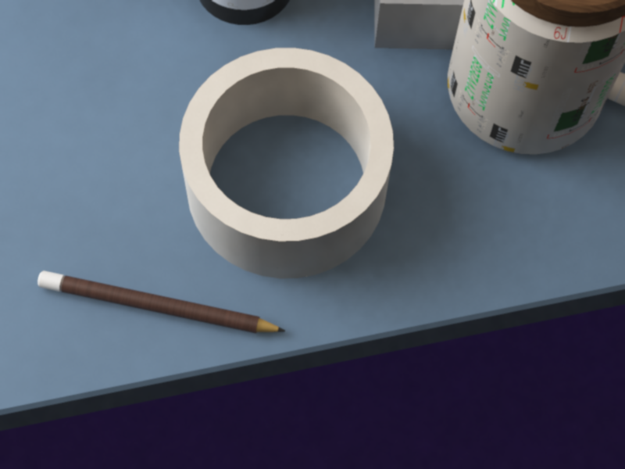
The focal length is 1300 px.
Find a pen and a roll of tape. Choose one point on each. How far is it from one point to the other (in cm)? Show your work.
Pen: pixel (155, 303), depth ≈ 59.8 cm
Roll of tape: pixel (280, 94), depth ≈ 62.4 cm
Difference in the image plane ≈ 11.4 cm
Depth difference = 62.4 − 59.8 = 2.6 cm
Distance = √(difference in the image plane² + depth difference²) = √(11.4² + 2.6²) = 11.7 cm
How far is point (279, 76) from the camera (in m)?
0.61
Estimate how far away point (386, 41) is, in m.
0.65
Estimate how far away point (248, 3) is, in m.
0.64
